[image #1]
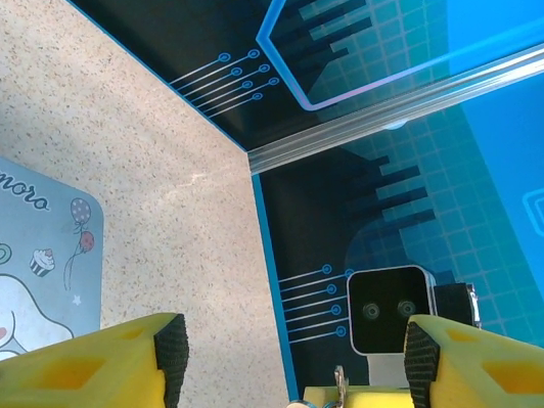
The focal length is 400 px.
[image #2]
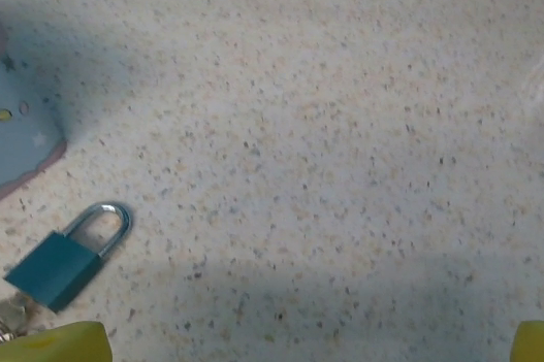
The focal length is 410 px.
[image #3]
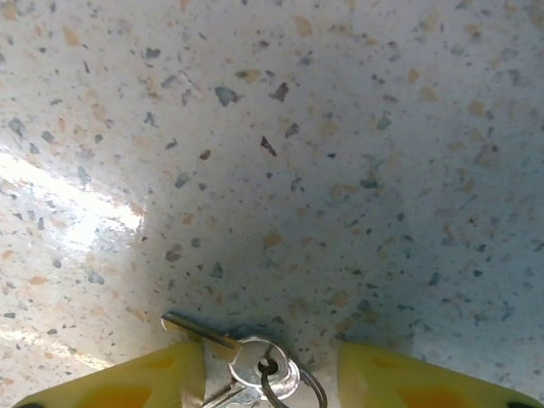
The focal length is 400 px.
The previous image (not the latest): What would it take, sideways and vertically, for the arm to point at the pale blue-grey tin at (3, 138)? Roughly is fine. 125mm left, 20mm up
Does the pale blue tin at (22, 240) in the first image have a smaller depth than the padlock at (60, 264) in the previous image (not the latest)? No
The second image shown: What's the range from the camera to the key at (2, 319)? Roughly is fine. Approximately 146mm
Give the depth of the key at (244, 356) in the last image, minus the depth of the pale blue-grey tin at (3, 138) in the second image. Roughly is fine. -72mm
